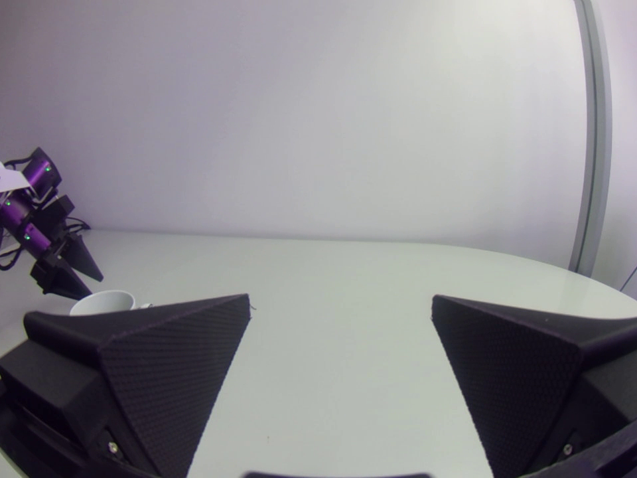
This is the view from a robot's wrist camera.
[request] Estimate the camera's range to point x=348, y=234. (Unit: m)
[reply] 0.801 m.
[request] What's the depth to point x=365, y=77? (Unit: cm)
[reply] 67.3 cm.
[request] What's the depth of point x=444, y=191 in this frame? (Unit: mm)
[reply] 732 mm.
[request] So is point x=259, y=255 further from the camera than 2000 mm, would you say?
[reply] No.
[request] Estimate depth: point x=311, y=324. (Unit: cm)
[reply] 42.3 cm.
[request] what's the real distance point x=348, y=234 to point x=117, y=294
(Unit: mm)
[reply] 606 mm.
